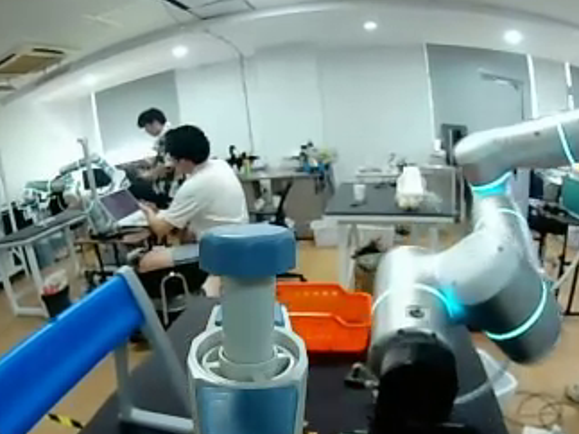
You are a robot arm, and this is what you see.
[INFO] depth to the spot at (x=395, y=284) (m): 0.42
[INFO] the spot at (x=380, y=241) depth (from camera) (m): 3.25
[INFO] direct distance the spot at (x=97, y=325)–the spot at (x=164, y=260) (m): 1.90
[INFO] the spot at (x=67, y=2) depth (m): 2.37
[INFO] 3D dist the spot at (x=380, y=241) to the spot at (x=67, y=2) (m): 3.34
